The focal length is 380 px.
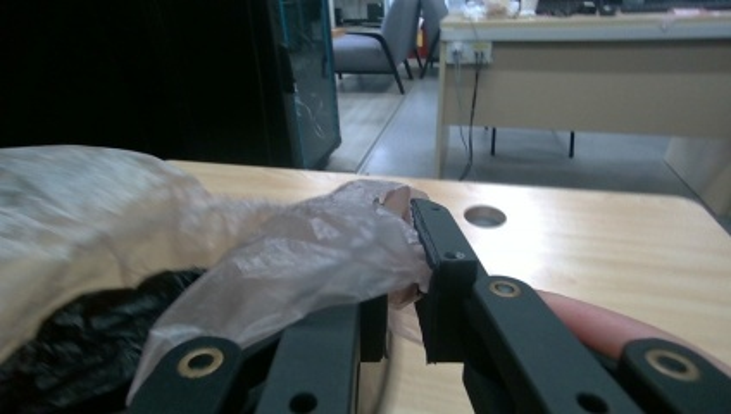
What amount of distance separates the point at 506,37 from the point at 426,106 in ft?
4.72

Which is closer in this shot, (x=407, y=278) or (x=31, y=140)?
(x=407, y=278)

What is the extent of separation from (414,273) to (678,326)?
341 millimetres

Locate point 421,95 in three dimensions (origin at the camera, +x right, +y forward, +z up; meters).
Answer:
(0.460, 3.034, 0.897)

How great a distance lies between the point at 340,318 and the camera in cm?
6.9

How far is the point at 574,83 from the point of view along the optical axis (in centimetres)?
138.7

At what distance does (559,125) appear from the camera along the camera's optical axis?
1.48 meters

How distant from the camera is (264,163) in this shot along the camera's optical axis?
1.49 meters

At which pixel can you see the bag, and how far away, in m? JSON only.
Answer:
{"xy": [302, 250], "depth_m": 0.082}

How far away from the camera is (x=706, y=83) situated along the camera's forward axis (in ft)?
4.24

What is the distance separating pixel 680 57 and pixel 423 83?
2.22m

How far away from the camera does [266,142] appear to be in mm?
1456

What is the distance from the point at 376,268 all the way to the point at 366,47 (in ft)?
10.35

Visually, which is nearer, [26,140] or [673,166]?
[26,140]

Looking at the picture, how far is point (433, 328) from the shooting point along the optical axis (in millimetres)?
81

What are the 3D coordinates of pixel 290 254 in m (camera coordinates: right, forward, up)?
(-0.016, 0.081, -0.010)

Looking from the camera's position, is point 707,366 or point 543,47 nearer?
point 707,366

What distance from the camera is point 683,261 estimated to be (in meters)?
0.37
